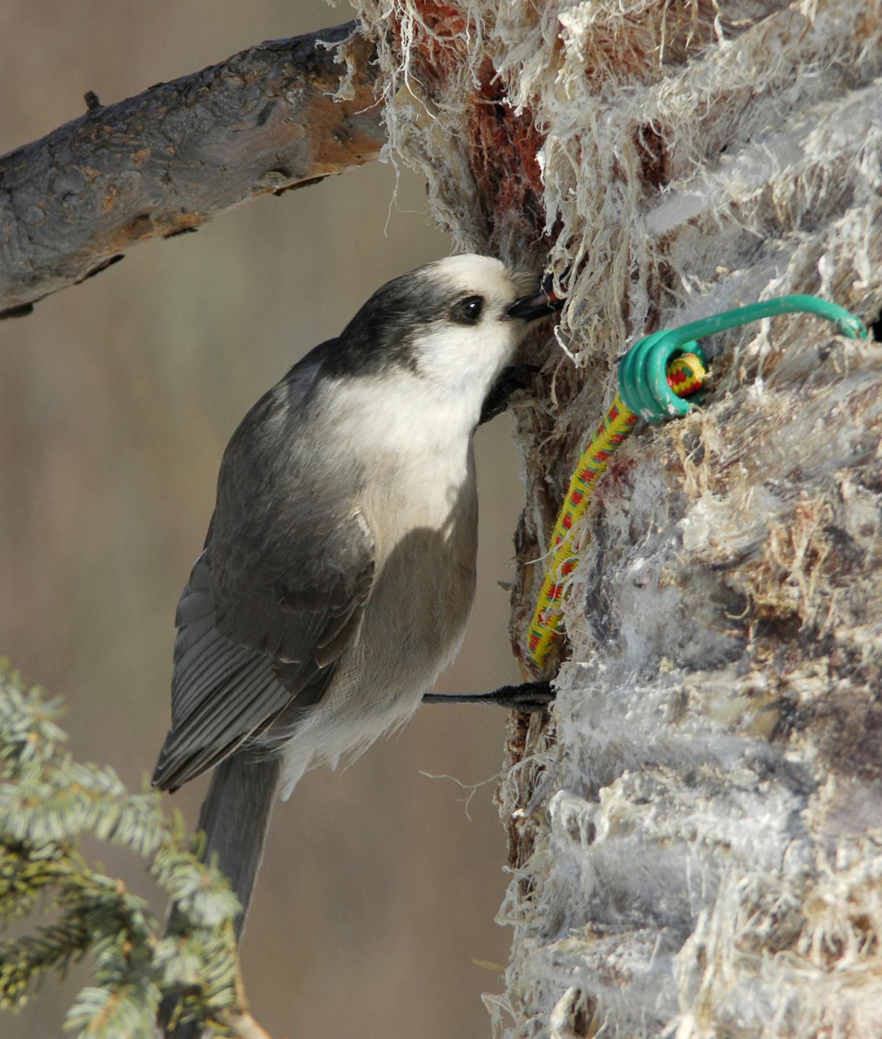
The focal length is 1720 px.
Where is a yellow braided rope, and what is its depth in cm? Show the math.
Position in the image: (580, 496)
Opposite edges: (527, 646), (685, 353)
Apparent size = sqrt((685 - 527)^2 + (646 - 353)^2) = 333 px
Real size ≈ 9.4 cm
Distance from the camera = focal length * real size / apparent size = 1720 * 9.4 / 333 = 48.6 cm
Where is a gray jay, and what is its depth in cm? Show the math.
Position in the image: (340, 547)
Opposite edges: (210, 853), (469, 256)
Apparent size = sqrt((469 - 210)^2 + (853 - 256)^2) = 651 px
Real size ≈ 23.2 cm
Distance from the camera = focal length * real size / apparent size = 1720 * 23.2 / 651 = 61.3 cm
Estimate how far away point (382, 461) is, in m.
0.598
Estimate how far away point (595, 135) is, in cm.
48.2
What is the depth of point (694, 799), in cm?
41.5
